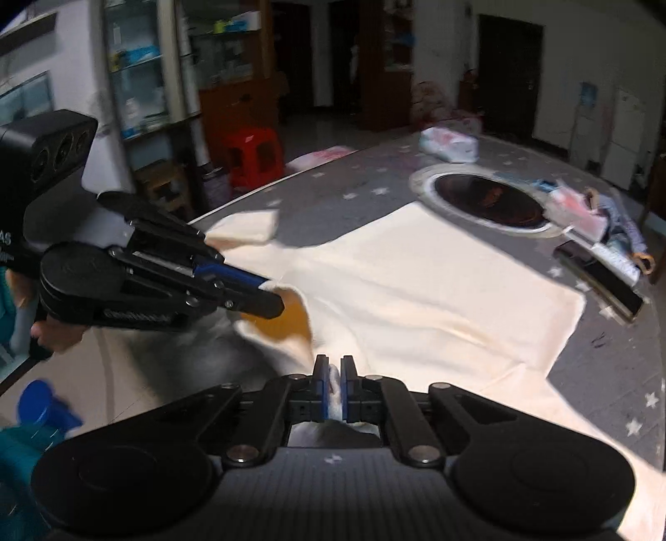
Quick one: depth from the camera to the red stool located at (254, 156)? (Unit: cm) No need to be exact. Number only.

182

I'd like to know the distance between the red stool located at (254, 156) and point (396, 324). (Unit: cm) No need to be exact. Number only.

187

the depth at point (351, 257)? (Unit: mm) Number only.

348

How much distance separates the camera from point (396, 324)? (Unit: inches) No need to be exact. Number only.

10

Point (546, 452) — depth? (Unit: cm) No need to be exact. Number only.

5

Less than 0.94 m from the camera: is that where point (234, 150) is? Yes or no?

No

